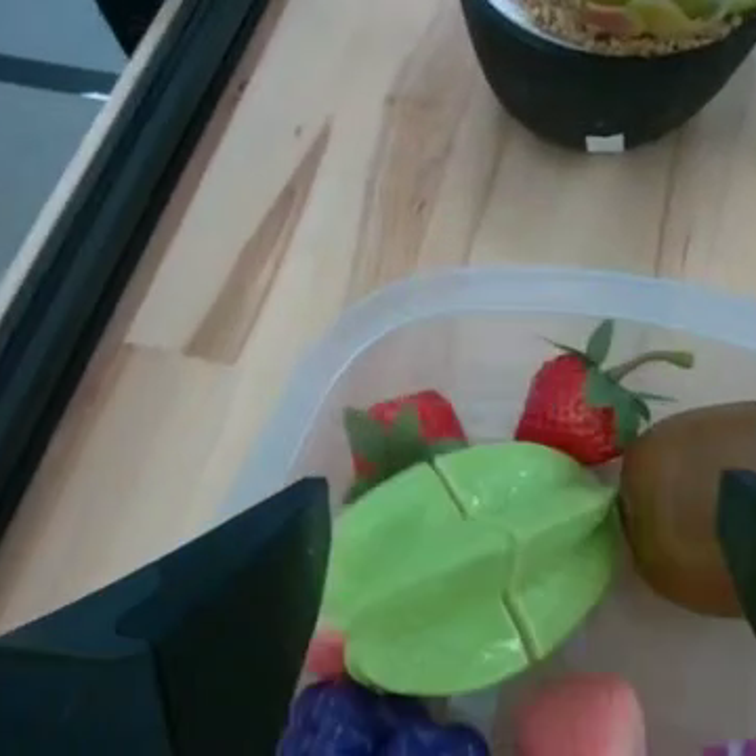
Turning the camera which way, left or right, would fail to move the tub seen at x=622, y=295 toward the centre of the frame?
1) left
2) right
1
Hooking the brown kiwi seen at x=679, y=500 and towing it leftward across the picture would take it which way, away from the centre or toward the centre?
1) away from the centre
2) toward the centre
2
